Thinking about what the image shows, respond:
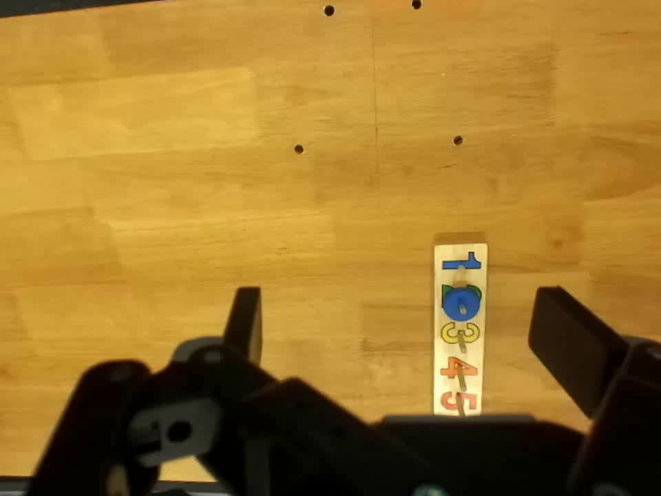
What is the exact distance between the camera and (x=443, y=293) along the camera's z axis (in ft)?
1.827

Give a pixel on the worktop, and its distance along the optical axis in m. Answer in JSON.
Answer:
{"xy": [280, 207], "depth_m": 0.548}

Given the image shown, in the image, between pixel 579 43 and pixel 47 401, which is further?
pixel 47 401

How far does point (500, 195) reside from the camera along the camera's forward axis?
519 mm

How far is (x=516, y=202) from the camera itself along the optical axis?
20.46 inches

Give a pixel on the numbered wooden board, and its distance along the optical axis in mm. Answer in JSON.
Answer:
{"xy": [449, 350], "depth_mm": 579}

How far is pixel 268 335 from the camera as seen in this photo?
1.985ft

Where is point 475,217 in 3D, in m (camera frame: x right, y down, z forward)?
(0.149, -0.032, 0.530)

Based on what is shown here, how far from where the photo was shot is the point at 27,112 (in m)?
0.542

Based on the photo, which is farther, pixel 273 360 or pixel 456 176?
pixel 273 360

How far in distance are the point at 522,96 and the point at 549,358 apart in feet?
1.285

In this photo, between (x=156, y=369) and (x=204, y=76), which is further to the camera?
(x=156, y=369)

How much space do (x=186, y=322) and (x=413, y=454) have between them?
0.570m

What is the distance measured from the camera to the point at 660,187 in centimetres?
50.0

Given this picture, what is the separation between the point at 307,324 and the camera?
0.595 metres

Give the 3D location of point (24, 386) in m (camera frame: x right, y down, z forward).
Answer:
(-0.419, 0.189, 0.675)

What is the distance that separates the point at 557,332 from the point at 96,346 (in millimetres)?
621

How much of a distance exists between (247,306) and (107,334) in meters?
0.562

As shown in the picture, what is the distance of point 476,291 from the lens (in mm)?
549
